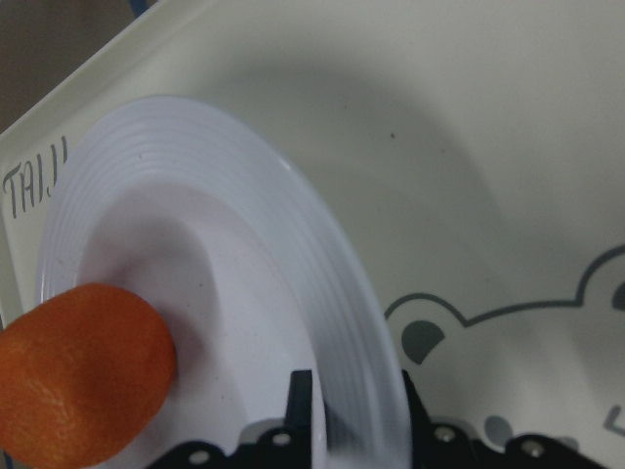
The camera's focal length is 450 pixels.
Query: 5 cm forward along the gripper axis — would that still leave it short of the plate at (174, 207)? Yes or no?
Result: No.
Query: What lateral correction lines the TCP up with the orange in centimeters?
Result: 9.5 cm left.
Query: Please give the horizontal and the vertical move that line up the jaws with the plate. Use centimeters.
Result: 6.8 cm left / 6.6 cm up.
Query: What's the along-axis gap between the gripper tips and the orange in centimeters?
Result: 0.8 cm.
